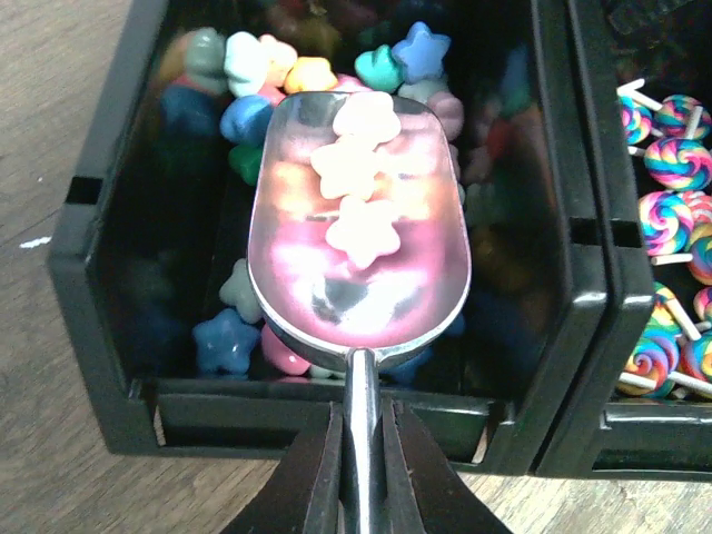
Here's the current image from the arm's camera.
closest to cam between the spot at (307, 318) and the spot at (651, 48)?
spot at (307, 318)

How far would I have to move to get from the spot at (544, 353) to the end bin at (106, 278) in a straight line? (in cm) A rough figure will do.
10

What's the camera-distance offset of the spot at (511, 408) beyond the end bin at (106, 278)? (in cm) A rough figure will do.
2

Range to the spot at (172, 414)? (in cm) A rough figure will do.
12

